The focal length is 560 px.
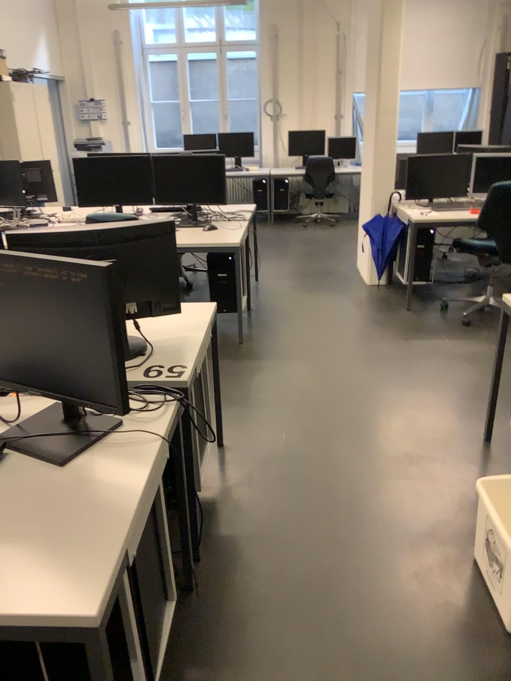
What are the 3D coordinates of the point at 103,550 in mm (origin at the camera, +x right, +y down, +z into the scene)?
(-288, 417, 1080)

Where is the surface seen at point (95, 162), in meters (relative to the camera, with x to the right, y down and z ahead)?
(-1.18, -1.28, 4.21)

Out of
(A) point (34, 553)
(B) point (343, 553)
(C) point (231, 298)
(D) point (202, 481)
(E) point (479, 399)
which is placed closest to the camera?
(A) point (34, 553)

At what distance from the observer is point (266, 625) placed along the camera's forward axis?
5.82ft

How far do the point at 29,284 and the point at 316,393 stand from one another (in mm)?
2151

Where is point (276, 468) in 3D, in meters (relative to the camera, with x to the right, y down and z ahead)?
(0.10, 0.62, 2.57)

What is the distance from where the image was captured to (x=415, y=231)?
183 inches

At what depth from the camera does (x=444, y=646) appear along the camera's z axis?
5.53 ft

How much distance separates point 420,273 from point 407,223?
438 millimetres

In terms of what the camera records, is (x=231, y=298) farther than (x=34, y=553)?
Yes

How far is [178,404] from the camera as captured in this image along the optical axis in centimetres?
177

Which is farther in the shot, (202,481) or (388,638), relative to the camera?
(202,481)

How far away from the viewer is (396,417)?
116 inches

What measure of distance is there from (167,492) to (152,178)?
3.00m

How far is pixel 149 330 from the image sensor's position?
216 centimetres

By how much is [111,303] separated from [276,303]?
11.8 ft

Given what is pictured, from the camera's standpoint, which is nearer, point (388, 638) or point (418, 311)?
point (388, 638)

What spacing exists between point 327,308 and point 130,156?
1.95 m

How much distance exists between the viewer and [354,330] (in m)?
4.17

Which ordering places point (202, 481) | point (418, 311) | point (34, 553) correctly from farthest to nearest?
point (418, 311), point (202, 481), point (34, 553)

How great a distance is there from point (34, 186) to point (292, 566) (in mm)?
3530

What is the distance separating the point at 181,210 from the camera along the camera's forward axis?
4.29 meters

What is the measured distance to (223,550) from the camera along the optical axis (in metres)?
2.09
